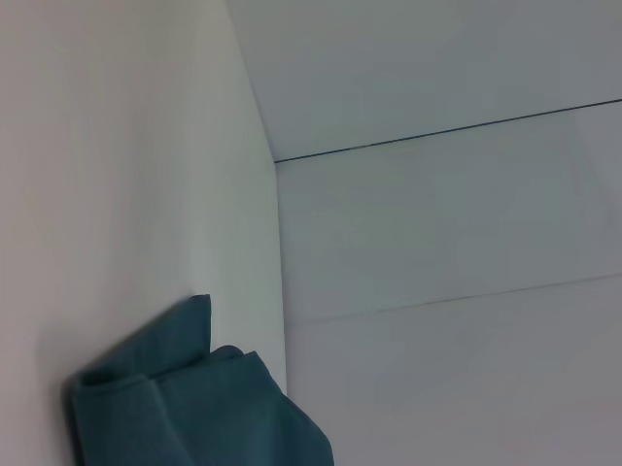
**Question:** Hey, which is nearer the camera, the point at x=202, y=168 or the point at x=506, y=311?
**Answer:** The point at x=202, y=168

**Question:** Could you estimate how far the point at x=179, y=218 is from the camera? Give it in centimetres.
**Answer:** About 50.7 cm

**Question:** Could you check which is nearer to the camera, the point at x=15, y=342 or the point at x=485, y=109?
**Answer:** The point at x=15, y=342

**Question:** I need the actual distance from the point at x=179, y=218 to the point at x=202, y=168, not the on-screen one. Give it in centimetres.
**Answer:** About 12.4 cm

**Question:** What distance separates the point at x=515, y=175 from the camera? Give it in centimetres.
**Answer:** About 109.1 cm

**Question:** Based on this photo, what's the distance between the point at x=246, y=116 and the point at x=506, y=311? Give it in centimetres.
**Answer:** About 52.0 cm

**Question:** What's the range from the camera to the point at x=246, y=116? Give it in centimetres.
**Answer:** About 95.6 cm

